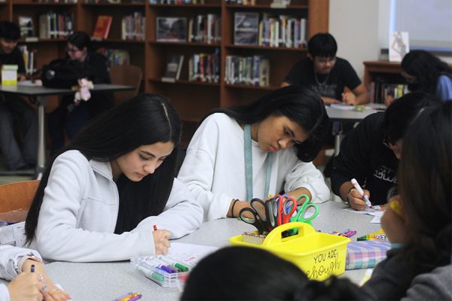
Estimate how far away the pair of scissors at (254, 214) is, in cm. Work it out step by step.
Edges: (259, 199), (259, 233)
True span across the line of sight ≈ 9.4 cm
Span in pixels = 233 - 199 = 34 px
Focal length ≈ 670 px
Distance = focal length · true span / span in pixels = 670 · 9.4 / 34 = 185.2 cm
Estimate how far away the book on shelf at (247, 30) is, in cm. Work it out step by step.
Edges: (246, 12), (246, 45)
True span across the line of sight ≈ 32.2 cm
Span in pixels = 45 - 12 = 33 px
Distance = focal length · true span / span in pixels = 670 · 32.2 / 33 = 653.8 cm
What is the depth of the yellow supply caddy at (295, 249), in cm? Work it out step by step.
Edges: (237, 235), (344, 273)
True span across the line of sight ≈ 27.5 cm
Span in pixels = √((344 - 237)² + (273 - 235)²) = 114 px
Distance = focal length · true span / span in pixels = 670 · 27.5 / 114 = 161.6 cm
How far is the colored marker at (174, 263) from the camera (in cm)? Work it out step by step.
Edges: (159, 257), (189, 270)
True span across the line of sight ≈ 7.9 cm
Span in pixels = √((189 - 159)² + (270 - 257)²) = 33 px
Distance = focal length · true span / span in pixels = 670 · 7.9 / 33 = 160.4 cm
